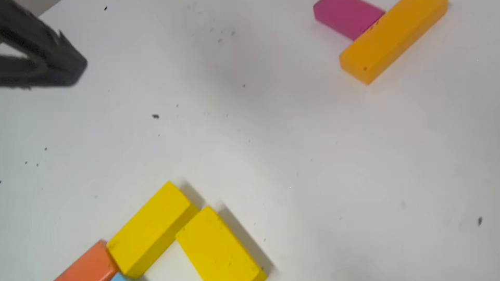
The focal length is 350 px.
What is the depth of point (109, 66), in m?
0.377
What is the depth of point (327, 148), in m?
0.251
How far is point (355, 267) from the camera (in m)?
0.205
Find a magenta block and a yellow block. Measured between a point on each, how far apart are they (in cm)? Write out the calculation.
Magenta block: at (341, 11), depth ≈ 30.1 cm
Yellow block: at (379, 46), depth ≈ 26.8 cm
Gap in the image plane ≈ 4.4 cm
Depth gap = 30.1 − 26.8 = 3.3 cm
Straight-line distance = √(gap in the image plane² + depth gap²) = √(4.4² + 3.3²) = 5.5 cm
